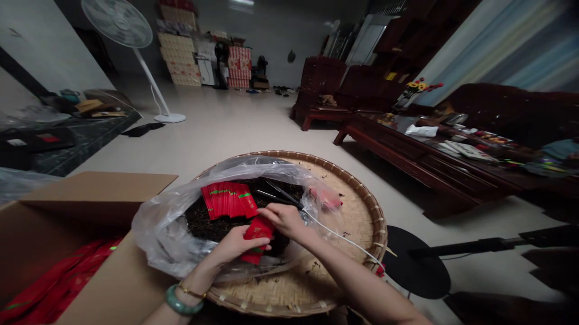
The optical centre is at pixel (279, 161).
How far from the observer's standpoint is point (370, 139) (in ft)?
4.585

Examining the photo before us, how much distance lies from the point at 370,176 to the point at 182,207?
5.058ft

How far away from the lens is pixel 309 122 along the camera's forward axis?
196.9cm

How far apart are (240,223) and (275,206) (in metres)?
0.174

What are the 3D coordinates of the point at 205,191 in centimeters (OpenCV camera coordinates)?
(-20.8, 11.1, 39.6)

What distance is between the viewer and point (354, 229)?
0.478 m

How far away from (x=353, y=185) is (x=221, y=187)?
0.528 m

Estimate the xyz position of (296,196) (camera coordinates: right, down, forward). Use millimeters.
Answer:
(55, 153, 471)

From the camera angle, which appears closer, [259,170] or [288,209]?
[288,209]

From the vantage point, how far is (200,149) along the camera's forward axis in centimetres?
133.8

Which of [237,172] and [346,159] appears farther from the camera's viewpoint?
[346,159]

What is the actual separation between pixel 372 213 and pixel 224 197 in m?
0.506

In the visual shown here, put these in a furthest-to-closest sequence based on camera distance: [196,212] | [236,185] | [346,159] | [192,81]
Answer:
[192,81]
[346,159]
[236,185]
[196,212]

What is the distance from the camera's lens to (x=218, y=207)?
384 mm

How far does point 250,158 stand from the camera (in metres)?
0.521

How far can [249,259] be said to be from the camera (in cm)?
30.4

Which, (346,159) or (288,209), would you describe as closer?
(288,209)

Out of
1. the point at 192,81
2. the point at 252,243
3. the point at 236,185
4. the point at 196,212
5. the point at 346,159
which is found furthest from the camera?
the point at 192,81

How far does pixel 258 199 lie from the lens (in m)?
0.465

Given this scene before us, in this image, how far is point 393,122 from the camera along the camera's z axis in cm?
267.6

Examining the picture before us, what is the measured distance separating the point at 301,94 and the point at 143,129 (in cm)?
206.2

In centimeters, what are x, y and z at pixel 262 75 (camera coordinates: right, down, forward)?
(-53.0, -363.4, 442.5)

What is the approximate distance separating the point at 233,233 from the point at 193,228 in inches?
4.80
